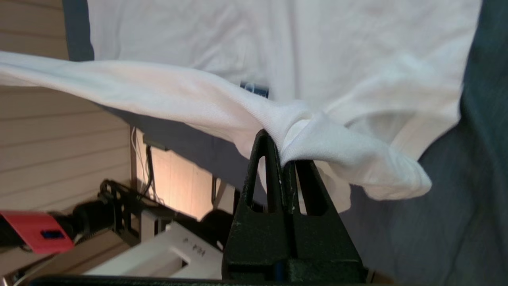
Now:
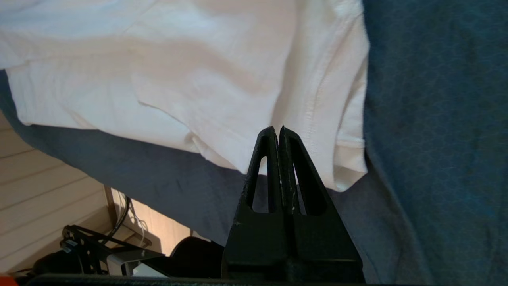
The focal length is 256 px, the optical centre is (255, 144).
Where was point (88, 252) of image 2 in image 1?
[122, 207]
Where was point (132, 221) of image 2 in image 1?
[151, 197]
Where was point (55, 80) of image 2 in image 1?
[132, 30]
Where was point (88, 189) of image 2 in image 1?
[116, 160]
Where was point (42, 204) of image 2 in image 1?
[74, 166]
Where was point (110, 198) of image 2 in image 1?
[134, 173]
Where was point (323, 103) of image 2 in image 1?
[426, 45]
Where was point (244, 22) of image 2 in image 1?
out of view
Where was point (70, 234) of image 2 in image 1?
[108, 188]
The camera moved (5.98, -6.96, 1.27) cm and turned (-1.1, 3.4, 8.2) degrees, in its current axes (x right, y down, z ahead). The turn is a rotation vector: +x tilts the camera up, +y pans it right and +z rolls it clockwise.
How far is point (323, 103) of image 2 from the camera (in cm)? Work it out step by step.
Same point in image 1: (426, 45)
Lens distortion: small
Corrected for the turn = (426, 45) rotated by (1.1, -3.4, -8.2) degrees = (391, 21)
Shift in y = 21 − 103 = -82 px
Pixels from centre = 21 − 144 = -123 px
Depth = (focal length × move down − pixels from centre × move ahead) ÷ shift = (256 × (-6.96) − (-123) × 1.27) ÷ (-82) = (-1781.76 − (-156.21)) ÷ (-82) = -1625.55 ÷ (-82) = 19.8 cm
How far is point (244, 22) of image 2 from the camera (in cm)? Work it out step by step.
Same point in image 1: out of view, so can't triangulate
Estimated depth ≈ 19.0 cm
